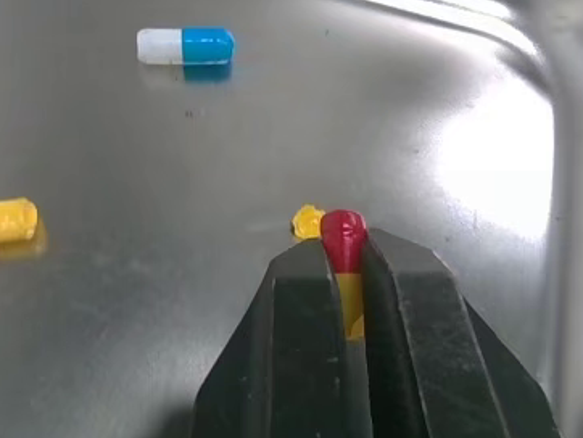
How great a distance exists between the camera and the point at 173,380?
0.102 metres

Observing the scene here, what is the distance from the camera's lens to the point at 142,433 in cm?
9.8

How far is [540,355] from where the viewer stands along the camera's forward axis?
4.23 inches

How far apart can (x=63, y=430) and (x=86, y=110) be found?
0.060m

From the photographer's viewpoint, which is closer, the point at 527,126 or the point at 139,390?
the point at 139,390

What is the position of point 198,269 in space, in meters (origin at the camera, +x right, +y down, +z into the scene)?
(-0.016, 0.009, 0.111)

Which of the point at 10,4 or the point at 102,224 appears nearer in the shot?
the point at 102,224

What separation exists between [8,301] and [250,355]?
0.180ft

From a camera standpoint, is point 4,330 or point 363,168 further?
point 363,168

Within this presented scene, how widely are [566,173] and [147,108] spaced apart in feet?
0.276

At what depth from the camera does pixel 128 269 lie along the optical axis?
0.110m

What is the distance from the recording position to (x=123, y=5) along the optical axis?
13.7 cm

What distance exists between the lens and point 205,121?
0.125 metres

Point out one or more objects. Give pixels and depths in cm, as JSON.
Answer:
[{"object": "red-yellow capsule", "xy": [340, 235], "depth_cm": 10.5}]

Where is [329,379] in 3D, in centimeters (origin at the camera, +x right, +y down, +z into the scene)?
(0.4, 1.6, 6.4)

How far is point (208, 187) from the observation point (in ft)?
0.389

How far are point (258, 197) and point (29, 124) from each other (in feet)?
0.153

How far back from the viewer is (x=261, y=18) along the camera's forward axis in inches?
5.48
